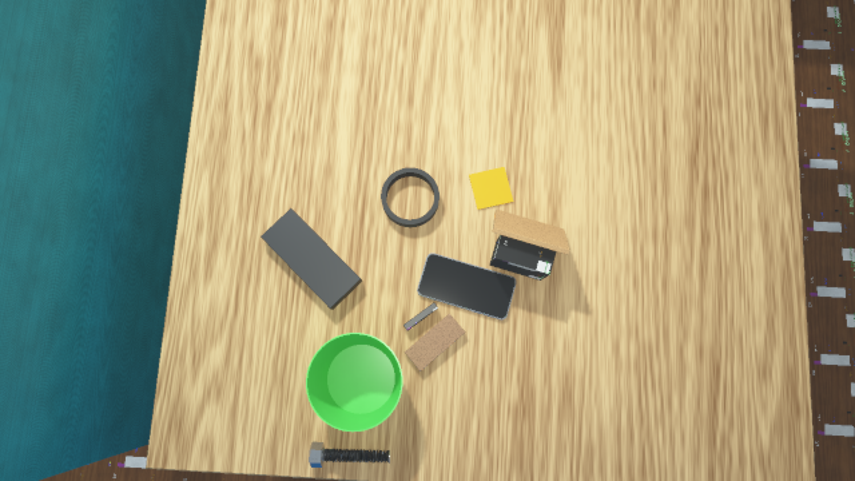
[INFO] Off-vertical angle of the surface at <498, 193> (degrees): 90
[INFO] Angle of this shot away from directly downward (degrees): 10
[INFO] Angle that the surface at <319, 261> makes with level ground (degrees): 0
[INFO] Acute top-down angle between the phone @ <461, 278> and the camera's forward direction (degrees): 74
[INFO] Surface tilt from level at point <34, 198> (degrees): 90
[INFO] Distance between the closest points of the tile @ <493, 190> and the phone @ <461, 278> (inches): 3
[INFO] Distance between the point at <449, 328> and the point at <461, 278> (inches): 3
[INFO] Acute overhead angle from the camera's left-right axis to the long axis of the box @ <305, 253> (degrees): 45
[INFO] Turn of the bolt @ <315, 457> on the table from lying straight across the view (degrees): 1
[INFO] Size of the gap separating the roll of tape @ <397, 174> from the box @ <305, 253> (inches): 4
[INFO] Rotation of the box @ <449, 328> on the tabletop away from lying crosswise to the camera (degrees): 40
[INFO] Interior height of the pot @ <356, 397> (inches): 4
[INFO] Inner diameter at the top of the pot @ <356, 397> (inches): 5
